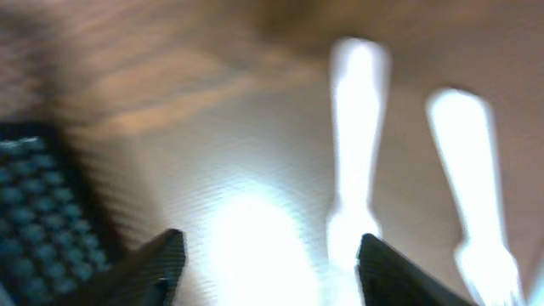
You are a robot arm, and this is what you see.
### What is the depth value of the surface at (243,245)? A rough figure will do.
8 inches.

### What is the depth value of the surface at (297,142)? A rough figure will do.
7 inches.

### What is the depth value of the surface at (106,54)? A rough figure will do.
7 inches.

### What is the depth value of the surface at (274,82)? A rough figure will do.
7 inches.

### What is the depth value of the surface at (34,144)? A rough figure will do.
7 inches.

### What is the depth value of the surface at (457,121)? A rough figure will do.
7 inches.

